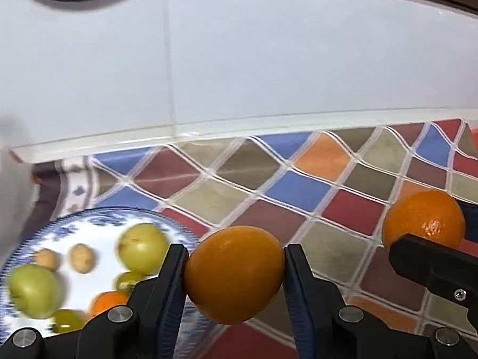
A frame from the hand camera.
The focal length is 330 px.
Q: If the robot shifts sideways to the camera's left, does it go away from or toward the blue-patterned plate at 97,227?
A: toward
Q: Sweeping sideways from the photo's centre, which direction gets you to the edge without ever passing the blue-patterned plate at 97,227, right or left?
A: right
